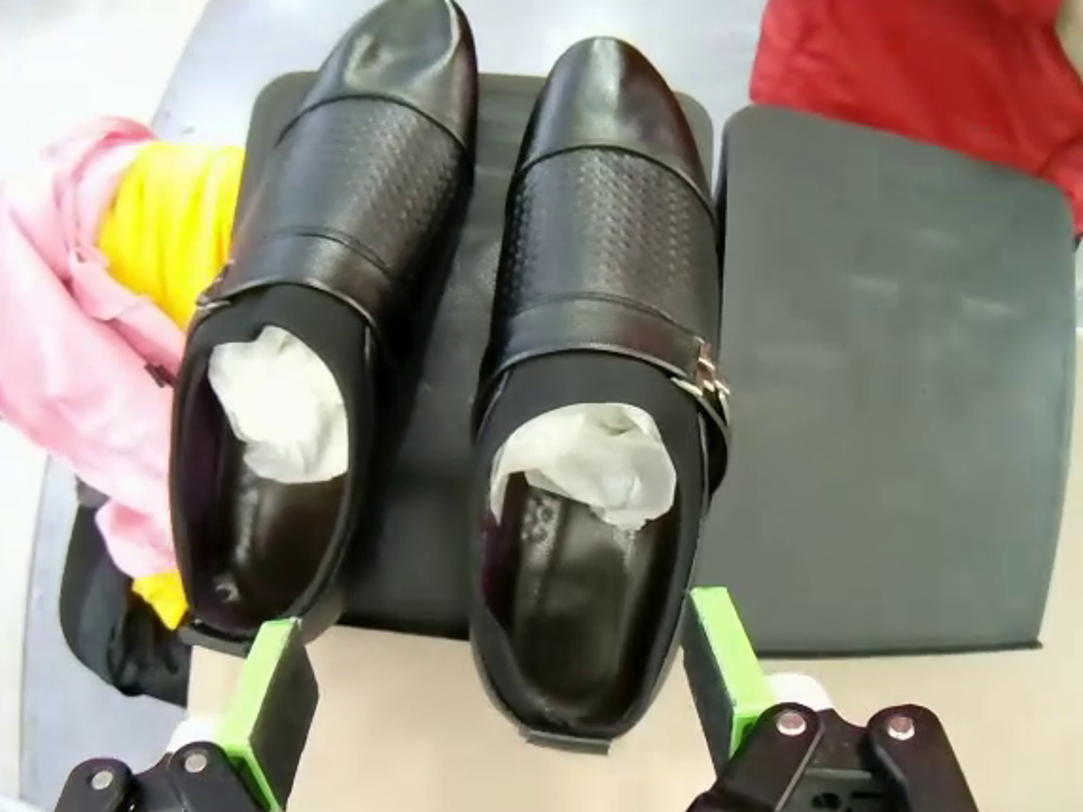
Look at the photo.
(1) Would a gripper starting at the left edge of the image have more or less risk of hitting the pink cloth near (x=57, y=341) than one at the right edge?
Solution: more
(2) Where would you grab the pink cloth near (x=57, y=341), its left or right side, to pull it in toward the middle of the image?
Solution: right
